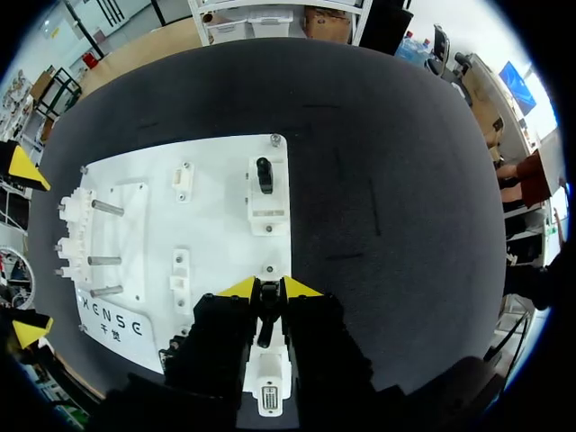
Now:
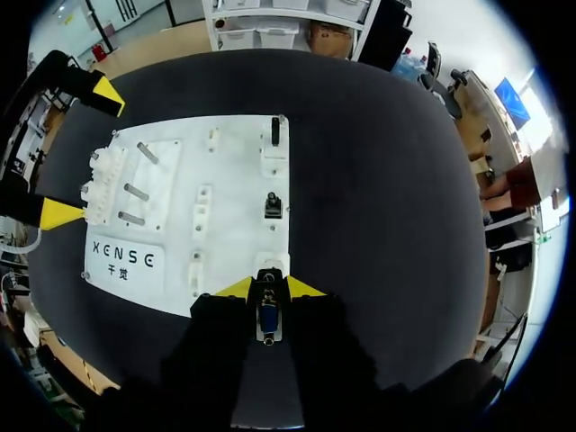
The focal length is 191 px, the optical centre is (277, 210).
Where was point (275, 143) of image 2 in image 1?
[266, 193]
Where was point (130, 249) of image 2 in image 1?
[117, 314]
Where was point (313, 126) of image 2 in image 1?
[322, 148]
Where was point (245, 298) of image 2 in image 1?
on the gripper
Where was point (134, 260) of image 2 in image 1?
[123, 325]
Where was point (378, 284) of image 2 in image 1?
[394, 346]
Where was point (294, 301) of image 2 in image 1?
on the gripper
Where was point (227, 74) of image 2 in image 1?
[204, 78]
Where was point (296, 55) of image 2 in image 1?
[292, 43]
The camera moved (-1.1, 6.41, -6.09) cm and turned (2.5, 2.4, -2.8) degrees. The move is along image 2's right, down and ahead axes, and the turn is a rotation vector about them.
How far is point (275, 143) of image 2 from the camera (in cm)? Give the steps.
Match in image 1: (266, 193)
Lens distortion: small
Corrected for the turn = (266, 193) rotated by (-2.5, -2.4, 2.8) degrees = (259, 201)
Disparity in y = 201 - 143 = 58 px
Pixels from centre = 201 - 210 = -9 px
Depth = (focal length · move down - pixels from centre · move ahead) / disparity = (191 · 6.41 - (-9) · (-6.09)) / 58 = (1224.31 - 54.81) / 58 = 1169.5 / 58 = 20.2 cm
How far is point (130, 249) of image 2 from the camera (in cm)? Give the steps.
Match in image 1: (117, 314)
Lens distortion: too large to triangulate
Depth ≈ 17.8 cm
